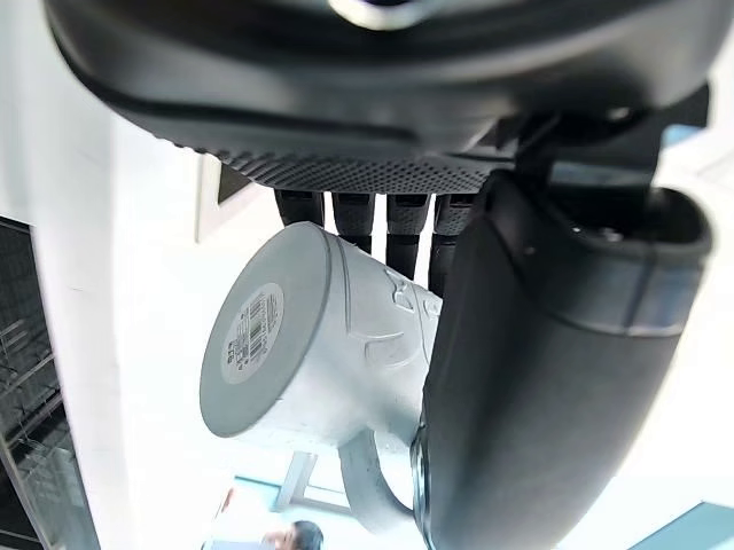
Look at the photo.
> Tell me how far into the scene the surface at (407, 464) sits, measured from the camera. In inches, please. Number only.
4.0
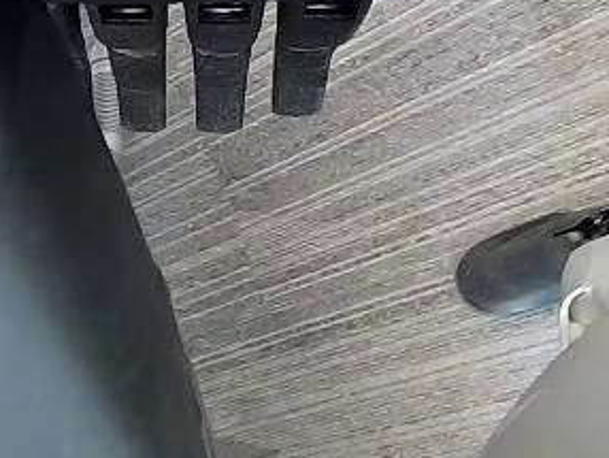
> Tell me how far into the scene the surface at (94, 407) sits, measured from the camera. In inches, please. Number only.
2.4
